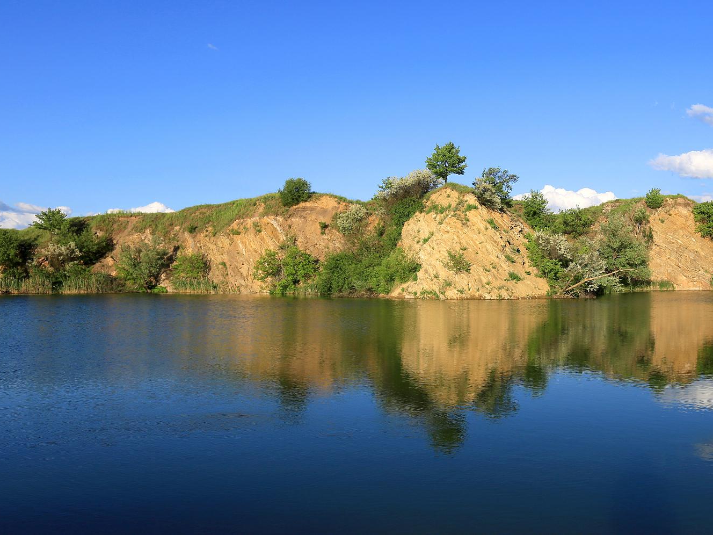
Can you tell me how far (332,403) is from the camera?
1329cm

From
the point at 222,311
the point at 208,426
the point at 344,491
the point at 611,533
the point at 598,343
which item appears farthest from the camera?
the point at 222,311

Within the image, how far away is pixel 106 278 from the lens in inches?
2184

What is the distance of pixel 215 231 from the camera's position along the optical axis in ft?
206

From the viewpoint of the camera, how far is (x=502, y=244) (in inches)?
1827

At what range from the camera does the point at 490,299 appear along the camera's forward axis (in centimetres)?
4272

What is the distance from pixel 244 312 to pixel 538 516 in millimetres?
28289

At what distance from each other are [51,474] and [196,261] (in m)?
51.1

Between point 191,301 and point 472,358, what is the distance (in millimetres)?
29798

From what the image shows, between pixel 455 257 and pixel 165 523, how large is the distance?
126 ft

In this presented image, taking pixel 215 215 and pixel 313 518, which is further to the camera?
pixel 215 215

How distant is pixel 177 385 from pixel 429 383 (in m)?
6.63

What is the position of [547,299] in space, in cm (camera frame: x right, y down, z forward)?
(1422, 242, 4227)

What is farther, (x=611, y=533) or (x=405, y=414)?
(x=405, y=414)

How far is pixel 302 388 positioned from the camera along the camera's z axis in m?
14.7

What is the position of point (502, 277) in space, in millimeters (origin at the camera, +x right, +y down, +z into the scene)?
(11422, 776, 44355)

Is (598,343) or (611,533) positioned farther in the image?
(598,343)

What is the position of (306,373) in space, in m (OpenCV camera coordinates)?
(-1.45, 3.06, 16.56)

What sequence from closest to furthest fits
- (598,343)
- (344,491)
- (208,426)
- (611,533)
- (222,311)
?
(611,533) < (344,491) < (208,426) < (598,343) < (222,311)

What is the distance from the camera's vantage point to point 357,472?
30.1 ft

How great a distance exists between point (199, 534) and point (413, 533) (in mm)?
2741

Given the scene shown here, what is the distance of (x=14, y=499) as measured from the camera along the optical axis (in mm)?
8440

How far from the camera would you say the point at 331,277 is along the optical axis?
5033 centimetres
